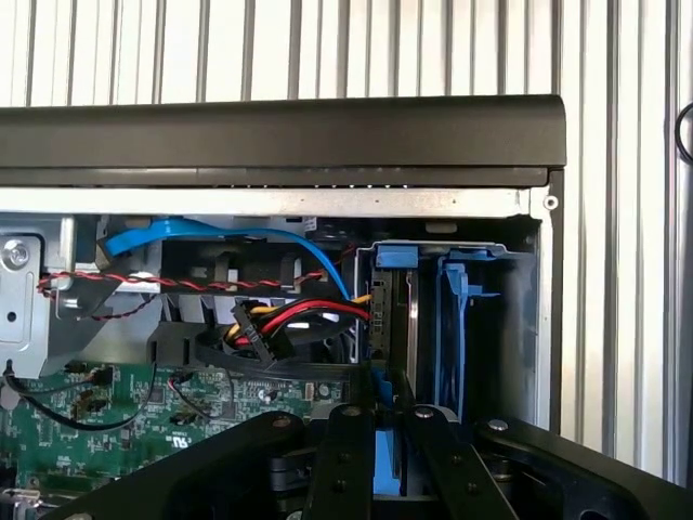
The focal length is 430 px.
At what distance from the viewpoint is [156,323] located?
339 mm

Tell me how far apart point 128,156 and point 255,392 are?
202 millimetres

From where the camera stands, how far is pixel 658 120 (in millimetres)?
304

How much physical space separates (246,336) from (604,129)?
304mm

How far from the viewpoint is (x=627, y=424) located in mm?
302

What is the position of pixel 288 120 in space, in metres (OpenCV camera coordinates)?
(-0.022, -0.055, 0.164)

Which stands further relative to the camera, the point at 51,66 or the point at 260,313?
the point at 51,66

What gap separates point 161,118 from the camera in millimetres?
171

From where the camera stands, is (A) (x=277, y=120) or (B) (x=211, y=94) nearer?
(A) (x=277, y=120)

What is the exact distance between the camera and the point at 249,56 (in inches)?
13.70

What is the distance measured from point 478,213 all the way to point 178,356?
18.5 centimetres

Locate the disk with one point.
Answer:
[384,460]

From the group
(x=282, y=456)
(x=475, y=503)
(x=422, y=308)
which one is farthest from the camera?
(x=422, y=308)

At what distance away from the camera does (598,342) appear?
0.307 metres

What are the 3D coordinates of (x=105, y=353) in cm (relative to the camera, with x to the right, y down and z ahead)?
(-19.4, 7.2, 34.1)

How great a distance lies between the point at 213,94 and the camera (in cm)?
35.2

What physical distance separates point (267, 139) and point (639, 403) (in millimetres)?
314

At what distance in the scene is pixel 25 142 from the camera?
0.177m
